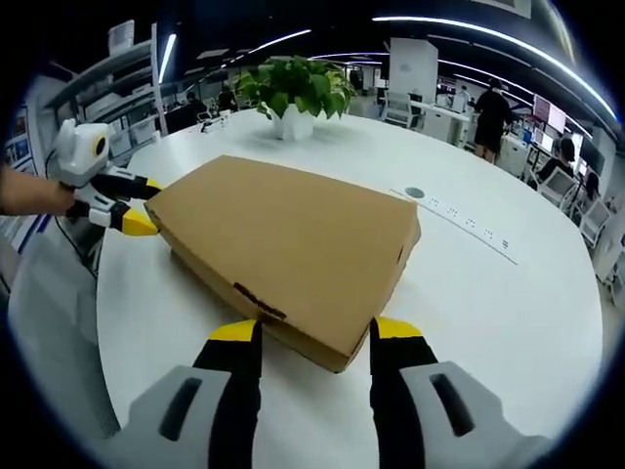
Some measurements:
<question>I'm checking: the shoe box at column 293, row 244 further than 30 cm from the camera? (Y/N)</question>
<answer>N</answer>
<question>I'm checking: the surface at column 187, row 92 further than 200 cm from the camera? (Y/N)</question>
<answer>Y</answer>
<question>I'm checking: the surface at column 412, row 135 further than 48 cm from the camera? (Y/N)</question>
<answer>Y</answer>
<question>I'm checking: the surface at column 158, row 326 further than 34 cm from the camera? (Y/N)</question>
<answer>N</answer>
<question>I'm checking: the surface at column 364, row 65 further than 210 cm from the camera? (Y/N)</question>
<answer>Y</answer>
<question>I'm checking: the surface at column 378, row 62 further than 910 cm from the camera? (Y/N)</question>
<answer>N</answer>
